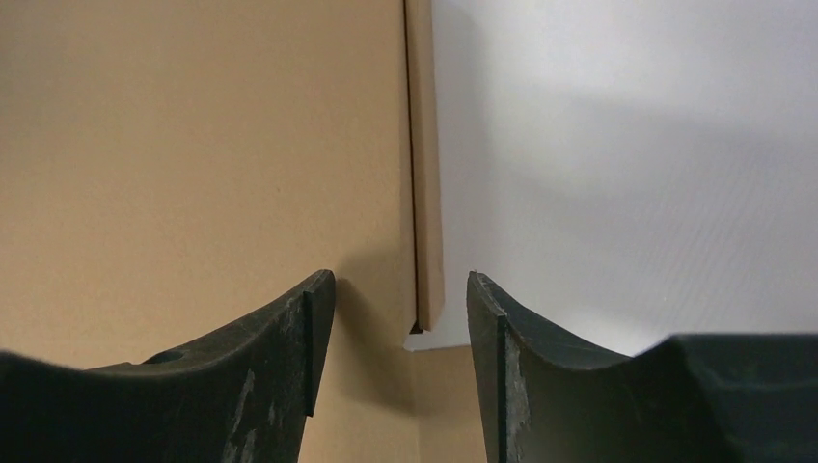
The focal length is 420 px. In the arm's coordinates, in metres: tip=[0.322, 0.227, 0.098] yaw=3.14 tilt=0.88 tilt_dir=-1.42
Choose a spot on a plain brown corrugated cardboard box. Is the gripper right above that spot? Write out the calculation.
Plain brown corrugated cardboard box: pixel (205, 169)
Going straight down, the gripper lands at: (405, 279)
Gap right in the image ~ -0.085 m
Gap up in the image ~ 0.044 m
Image right, in the arm's axes = (cos(yaw), sin(yaw)) = (cos(3.14), sin(3.14)) = (-1.000, 0.002)
Image up, in the arm's axes = (-sin(yaw), cos(yaw)) = (-0.002, -1.000)
Move = gap right * image right + gap up * image up = -0.085 * (-1.000, 0.002) + 0.044 * (-0.002, -1.000) = (0.085, -0.044) m
Target = tip + move = (0.322, 0.227) + (0.085, -0.044) = (0.407, 0.183) m
Distance to move = sqrt(0.085**2 + (-0.044)**2) = 0.096 m
Lined up (within 0.02 m)? 0.096 >= 0.02, so no
